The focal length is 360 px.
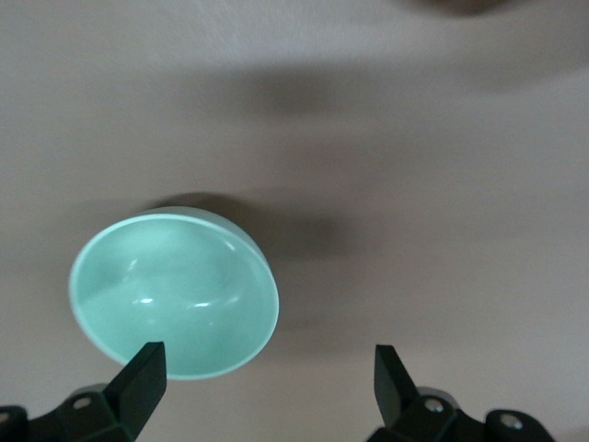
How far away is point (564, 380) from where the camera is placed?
0.358m

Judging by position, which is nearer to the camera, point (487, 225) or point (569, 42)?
point (569, 42)

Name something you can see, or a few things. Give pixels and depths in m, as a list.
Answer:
- green bowl [175, 294]: 0.288 m

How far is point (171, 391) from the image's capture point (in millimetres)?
355

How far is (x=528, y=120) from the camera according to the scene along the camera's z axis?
25.0cm

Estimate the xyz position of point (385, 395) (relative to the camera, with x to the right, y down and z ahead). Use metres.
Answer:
(0.032, 0.063, 0.129)

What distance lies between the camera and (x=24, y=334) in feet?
1.054

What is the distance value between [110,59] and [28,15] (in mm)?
51

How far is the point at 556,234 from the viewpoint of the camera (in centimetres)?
28.8

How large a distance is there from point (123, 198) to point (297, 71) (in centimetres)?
15.9

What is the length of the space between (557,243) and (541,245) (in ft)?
0.042

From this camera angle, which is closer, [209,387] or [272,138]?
[272,138]

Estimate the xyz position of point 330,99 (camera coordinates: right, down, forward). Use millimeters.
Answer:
(23, -83, 242)

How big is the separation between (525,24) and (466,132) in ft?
0.237

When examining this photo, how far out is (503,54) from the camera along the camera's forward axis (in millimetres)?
232

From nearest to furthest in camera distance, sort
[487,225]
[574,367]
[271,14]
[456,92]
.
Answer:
[271,14]
[456,92]
[487,225]
[574,367]

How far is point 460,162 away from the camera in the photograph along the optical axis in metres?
0.262

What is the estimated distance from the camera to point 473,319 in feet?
1.059
